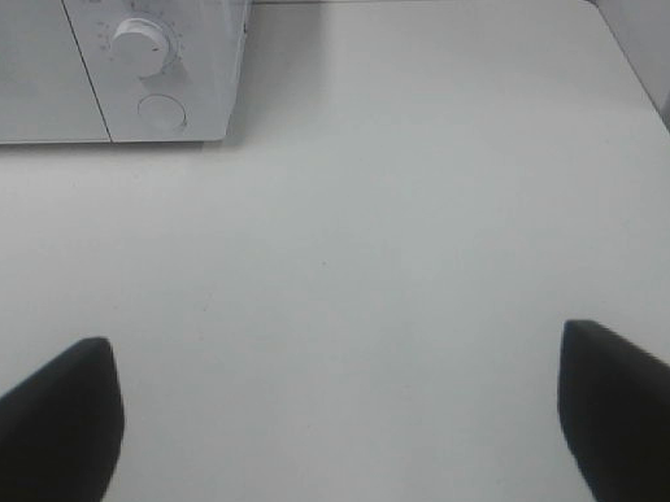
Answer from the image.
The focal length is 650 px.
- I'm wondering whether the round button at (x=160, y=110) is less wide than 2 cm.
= No.
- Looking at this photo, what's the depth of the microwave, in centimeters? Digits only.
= 45.5
